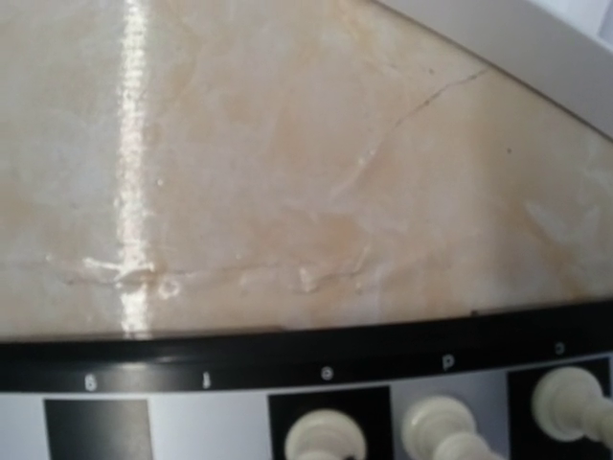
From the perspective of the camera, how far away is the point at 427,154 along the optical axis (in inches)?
5.66

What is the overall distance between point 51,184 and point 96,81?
0.036 m

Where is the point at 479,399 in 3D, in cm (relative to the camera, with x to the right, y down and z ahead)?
(4.6, 4.4, 12.0)

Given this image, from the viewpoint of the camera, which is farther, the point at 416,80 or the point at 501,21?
the point at 416,80

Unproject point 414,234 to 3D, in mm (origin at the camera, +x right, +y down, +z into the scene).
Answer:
(33, 1, 142)

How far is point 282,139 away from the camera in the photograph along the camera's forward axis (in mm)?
145

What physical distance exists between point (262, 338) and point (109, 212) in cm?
6.2

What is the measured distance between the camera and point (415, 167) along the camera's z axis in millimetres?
143

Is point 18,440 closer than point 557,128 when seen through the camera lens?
Yes

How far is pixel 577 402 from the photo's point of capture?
11.0 cm

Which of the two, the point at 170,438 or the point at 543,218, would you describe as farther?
the point at 543,218

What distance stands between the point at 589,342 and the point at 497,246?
3.8cm

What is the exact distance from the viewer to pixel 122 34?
0.150m

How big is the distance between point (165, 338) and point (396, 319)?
0.065 m

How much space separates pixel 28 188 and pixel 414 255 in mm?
123

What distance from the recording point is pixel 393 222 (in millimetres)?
142

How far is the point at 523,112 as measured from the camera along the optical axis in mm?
145

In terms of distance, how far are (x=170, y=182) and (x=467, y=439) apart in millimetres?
107

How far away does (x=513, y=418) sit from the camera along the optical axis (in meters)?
0.119

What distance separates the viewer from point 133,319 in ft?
0.460

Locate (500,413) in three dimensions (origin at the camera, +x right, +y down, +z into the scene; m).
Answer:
(0.052, 0.048, 0.119)
